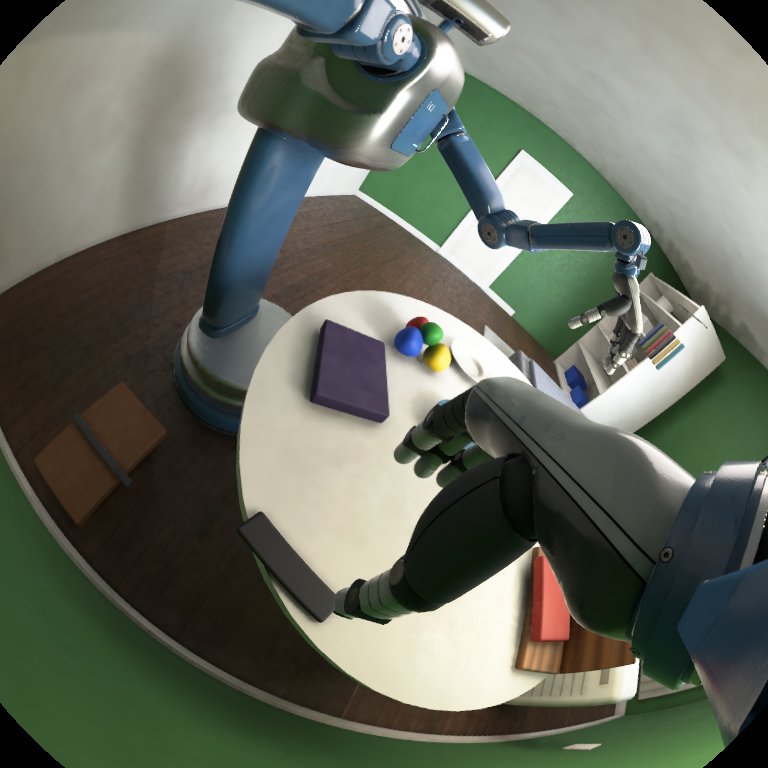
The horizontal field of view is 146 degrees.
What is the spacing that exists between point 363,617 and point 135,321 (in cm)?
161.7

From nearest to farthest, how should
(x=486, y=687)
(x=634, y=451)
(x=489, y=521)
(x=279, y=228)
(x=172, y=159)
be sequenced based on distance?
(x=634, y=451)
(x=489, y=521)
(x=486, y=687)
(x=279, y=228)
(x=172, y=159)

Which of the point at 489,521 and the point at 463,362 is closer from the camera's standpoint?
the point at 489,521

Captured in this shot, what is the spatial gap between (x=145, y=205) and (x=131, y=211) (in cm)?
11.5

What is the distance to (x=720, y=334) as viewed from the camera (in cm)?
227.8

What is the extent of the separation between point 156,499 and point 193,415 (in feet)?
1.202

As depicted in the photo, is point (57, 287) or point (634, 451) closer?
point (634, 451)

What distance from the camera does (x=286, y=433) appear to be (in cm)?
48.6

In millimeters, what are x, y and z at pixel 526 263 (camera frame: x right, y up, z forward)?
(2139, 1808, 3922)

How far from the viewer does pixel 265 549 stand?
34.4 cm

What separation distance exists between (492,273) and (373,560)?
4536 mm

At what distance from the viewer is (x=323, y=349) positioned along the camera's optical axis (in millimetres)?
603

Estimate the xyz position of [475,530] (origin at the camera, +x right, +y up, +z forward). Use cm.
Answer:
(3.1, -5.0, 9.0)

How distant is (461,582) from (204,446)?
47.32 inches

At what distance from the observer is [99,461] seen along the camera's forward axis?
0.665m

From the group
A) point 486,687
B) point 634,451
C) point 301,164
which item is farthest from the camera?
point 301,164

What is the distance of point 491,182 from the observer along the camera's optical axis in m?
0.722

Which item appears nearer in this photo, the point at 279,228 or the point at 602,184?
the point at 279,228

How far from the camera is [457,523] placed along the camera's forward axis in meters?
0.095

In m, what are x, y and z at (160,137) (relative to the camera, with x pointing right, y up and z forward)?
(-1.350, 1.489, 1.009)

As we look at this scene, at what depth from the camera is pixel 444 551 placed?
0.315 feet

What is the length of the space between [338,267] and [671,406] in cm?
452.3

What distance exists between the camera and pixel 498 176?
3.347 meters
